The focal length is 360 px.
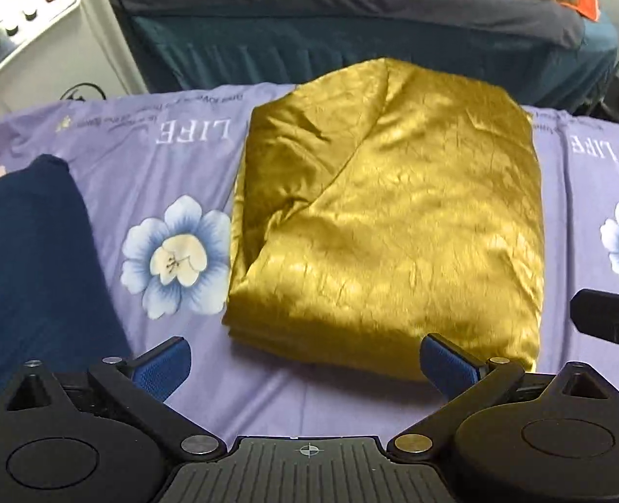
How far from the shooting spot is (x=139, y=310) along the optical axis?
31.9 centimetres

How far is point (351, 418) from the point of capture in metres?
0.274

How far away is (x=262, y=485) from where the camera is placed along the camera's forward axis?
5.1 centimetres

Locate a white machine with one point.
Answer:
[10,18]

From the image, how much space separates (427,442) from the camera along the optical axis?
2.44 inches

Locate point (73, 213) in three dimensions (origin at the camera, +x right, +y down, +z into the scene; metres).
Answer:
(-0.245, -0.040, 0.319)

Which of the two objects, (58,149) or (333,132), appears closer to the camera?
(333,132)

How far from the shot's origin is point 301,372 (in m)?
0.292

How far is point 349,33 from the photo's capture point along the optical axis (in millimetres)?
761

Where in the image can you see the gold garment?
[389,232]

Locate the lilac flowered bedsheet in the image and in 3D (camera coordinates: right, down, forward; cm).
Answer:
(176,163), at (-15.5, -10.2, 39.7)

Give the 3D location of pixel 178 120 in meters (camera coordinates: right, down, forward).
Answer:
(-0.169, -0.170, 0.429)

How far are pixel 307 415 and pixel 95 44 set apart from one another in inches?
28.69

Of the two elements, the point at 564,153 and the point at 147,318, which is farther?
the point at 564,153

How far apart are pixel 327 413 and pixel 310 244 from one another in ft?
0.462

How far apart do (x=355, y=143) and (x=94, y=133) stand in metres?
0.383

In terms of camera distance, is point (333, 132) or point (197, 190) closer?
point (333, 132)

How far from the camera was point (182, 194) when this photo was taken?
0.377 metres

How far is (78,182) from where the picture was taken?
392mm

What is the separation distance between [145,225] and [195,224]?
0.059 meters
